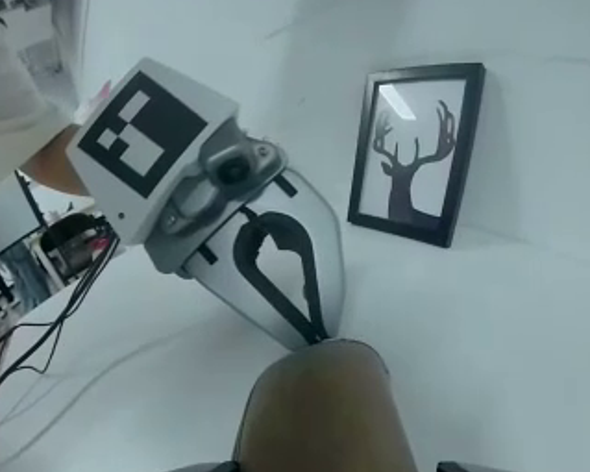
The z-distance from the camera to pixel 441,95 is 29.1 centimeters.
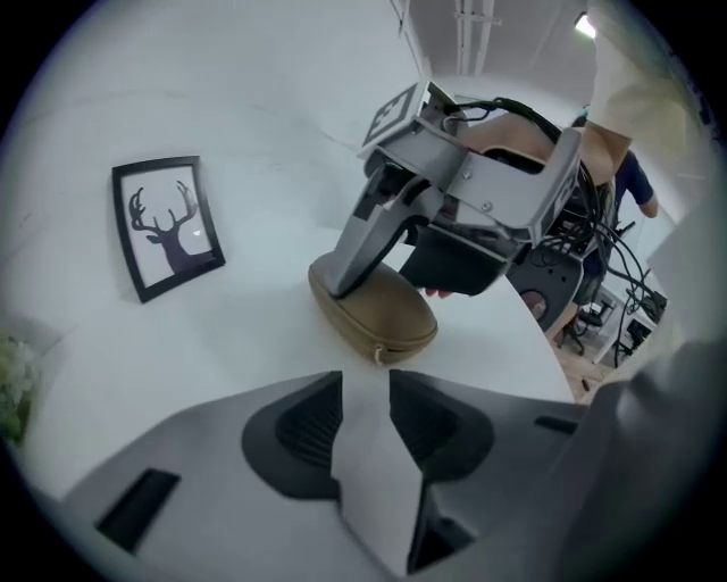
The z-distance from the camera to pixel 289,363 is 13.3 centimeters.
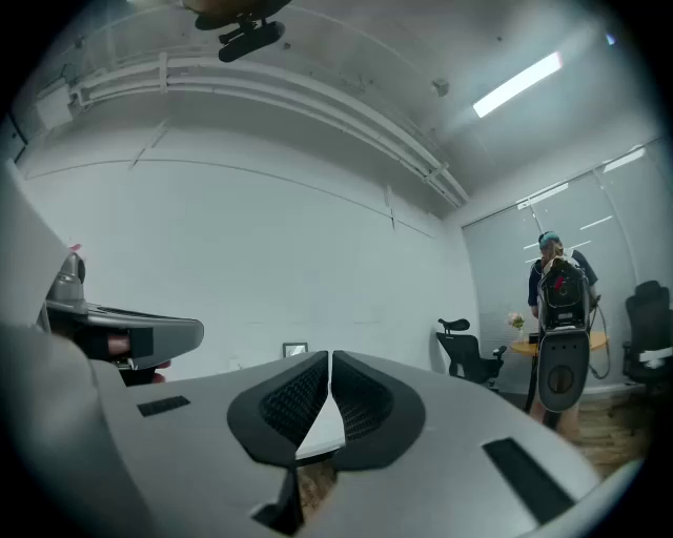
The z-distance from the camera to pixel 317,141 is 145.7 centimeters.
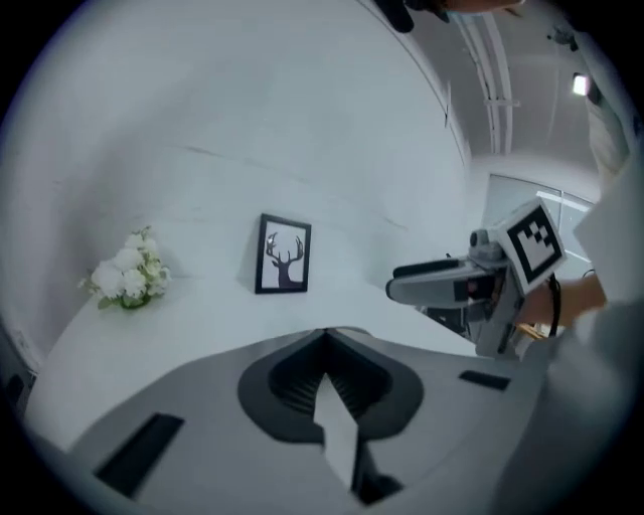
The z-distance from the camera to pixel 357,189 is 52.3 centimeters.
